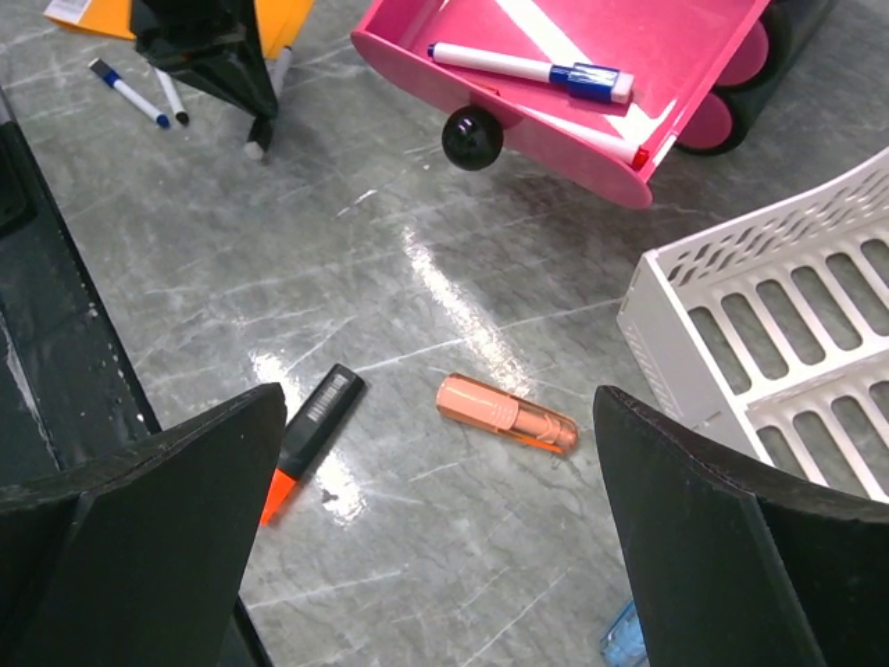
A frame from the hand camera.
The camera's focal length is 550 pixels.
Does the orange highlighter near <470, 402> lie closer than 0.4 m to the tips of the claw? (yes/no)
yes

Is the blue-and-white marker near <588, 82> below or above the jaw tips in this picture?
above

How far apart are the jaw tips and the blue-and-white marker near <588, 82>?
approx. 0.194 m

